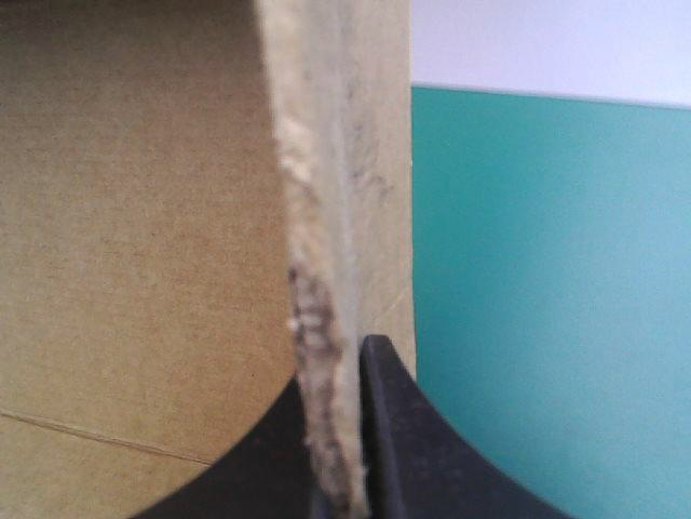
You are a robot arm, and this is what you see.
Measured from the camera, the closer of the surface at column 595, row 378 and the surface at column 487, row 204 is the surface at column 595, row 378.
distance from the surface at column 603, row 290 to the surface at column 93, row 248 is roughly 40.0 centimetres
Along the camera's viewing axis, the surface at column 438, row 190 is 56.6 centimetres out.
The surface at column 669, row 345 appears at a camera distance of 41.5 centimetres.
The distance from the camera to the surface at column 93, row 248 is 21.5 centimetres.
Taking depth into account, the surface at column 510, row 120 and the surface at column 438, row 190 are 10.8 centimetres apart.
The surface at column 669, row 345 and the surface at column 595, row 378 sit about 6.1 centimetres from each other.
